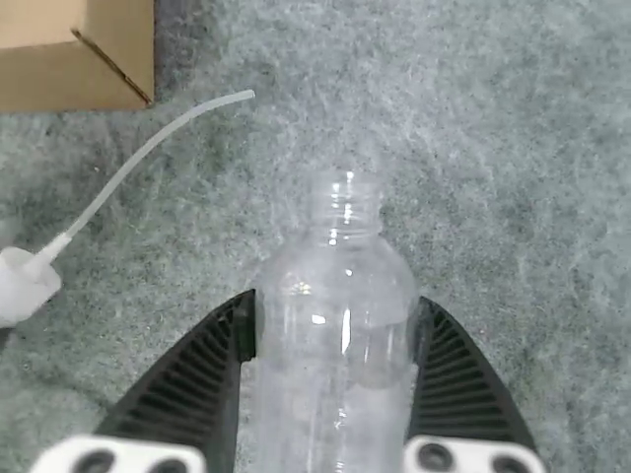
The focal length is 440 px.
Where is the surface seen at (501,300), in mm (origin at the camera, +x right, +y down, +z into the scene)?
(68, 24, 172)

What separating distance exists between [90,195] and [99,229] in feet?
0.045

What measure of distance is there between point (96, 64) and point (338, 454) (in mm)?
142

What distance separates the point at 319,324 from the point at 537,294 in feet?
0.308

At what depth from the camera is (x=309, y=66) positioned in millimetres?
179

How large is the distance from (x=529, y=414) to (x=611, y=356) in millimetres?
38

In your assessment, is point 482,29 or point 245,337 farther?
point 482,29

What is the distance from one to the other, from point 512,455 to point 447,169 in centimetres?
12.0

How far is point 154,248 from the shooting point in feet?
0.573

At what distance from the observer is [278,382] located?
0.134 metres

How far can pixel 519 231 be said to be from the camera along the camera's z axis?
6.82 inches

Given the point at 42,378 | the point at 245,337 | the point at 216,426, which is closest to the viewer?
the point at 216,426

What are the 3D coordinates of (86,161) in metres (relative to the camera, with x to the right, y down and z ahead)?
(-0.095, -0.030, 0.177)

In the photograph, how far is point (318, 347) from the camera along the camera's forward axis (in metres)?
0.128

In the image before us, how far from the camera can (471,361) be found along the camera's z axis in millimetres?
103

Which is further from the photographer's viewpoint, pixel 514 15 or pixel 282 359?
pixel 514 15

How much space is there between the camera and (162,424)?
8.3 centimetres

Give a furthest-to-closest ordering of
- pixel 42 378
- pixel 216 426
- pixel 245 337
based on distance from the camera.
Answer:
pixel 42 378
pixel 245 337
pixel 216 426

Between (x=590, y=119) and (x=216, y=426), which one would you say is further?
(x=590, y=119)

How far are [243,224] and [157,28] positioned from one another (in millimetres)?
87

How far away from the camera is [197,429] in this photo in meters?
0.085

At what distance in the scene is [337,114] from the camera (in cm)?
17.7

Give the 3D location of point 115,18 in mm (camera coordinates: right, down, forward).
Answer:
(-67, -70, 141)
